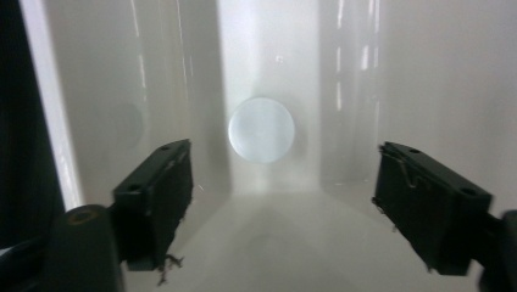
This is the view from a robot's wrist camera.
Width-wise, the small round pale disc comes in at five centimetres.
